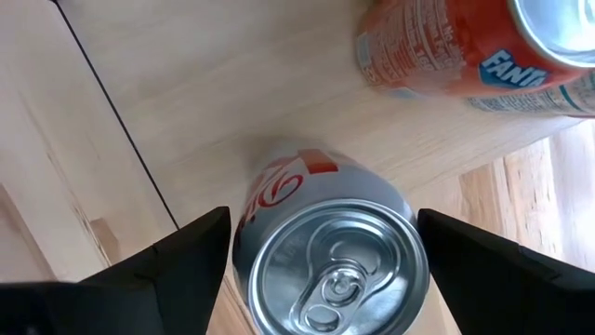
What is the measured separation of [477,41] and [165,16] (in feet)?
0.552

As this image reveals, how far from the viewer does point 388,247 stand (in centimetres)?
8.8

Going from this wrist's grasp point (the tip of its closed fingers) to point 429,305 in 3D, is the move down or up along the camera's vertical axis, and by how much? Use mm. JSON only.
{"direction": "down", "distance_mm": 116}

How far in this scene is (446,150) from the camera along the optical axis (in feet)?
0.709

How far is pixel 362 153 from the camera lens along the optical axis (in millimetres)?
210

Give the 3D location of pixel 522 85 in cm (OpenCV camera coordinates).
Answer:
(7.1, -2.7, 9.7)

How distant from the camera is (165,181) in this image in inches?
7.76

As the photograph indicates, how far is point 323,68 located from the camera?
19.5 cm

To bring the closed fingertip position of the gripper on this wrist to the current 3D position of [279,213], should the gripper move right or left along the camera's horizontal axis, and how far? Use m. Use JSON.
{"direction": "left", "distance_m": 0.017}

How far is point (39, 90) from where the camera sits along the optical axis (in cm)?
21.7

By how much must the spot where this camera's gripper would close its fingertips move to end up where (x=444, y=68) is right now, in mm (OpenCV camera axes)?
(42, -56, 3)

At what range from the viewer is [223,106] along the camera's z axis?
0.192 meters

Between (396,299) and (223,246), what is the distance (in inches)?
2.21

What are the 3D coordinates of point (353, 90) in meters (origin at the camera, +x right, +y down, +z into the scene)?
(0.033, -0.051, 0.201)

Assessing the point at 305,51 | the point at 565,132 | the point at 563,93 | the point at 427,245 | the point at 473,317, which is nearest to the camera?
the point at 473,317

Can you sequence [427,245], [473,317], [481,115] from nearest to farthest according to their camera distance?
[473,317] → [427,245] → [481,115]

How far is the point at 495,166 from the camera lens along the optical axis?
0.273 meters

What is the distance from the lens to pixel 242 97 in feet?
0.631

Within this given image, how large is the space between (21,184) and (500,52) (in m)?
0.312

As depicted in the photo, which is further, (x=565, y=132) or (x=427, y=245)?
(x=565, y=132)

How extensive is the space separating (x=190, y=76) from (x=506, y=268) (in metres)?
0.184

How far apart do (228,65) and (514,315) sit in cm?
18.1

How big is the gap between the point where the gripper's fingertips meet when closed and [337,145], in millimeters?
104

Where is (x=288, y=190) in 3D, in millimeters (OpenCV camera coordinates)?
(-5, 7, 93)

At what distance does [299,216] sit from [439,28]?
0.260 feet

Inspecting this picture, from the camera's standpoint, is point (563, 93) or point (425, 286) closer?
point (425, 286)
